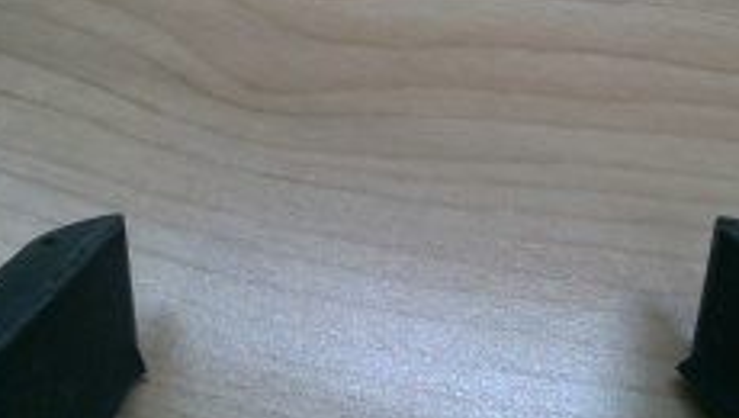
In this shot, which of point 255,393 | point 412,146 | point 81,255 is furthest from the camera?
point 412,146

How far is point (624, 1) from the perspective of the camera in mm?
137

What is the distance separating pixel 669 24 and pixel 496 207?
0.054 metres

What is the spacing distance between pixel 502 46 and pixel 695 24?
3.8 centimetres

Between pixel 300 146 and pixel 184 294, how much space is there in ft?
0.104

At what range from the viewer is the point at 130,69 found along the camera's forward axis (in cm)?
12.7

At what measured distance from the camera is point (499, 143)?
12.1 centimetres

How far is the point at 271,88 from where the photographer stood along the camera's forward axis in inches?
4.95

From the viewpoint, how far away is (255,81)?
0.126 m

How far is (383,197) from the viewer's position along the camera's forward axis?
0.115 meters

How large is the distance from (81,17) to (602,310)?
108 mm

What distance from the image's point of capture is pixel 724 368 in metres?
0.084

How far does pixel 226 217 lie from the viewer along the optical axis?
113 millimetres

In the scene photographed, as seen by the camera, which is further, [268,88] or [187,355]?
[268,88]

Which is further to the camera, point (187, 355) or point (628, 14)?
point (628, 14)

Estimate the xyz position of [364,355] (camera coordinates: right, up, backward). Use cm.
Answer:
(-0.1, -2.2, -10.3)

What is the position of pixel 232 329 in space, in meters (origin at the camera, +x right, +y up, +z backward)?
(-0.021, -0.018, -0.104)

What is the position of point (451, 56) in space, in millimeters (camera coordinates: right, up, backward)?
(15, 28, -130)

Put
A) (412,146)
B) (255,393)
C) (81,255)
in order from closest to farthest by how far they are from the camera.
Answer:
(81,255) → (255,393) → (412,146)

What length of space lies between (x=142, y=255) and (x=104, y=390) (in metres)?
0.035

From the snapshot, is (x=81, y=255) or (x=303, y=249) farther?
(x=303, y=249)

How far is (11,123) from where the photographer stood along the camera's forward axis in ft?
0.398

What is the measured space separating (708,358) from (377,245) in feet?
0.161
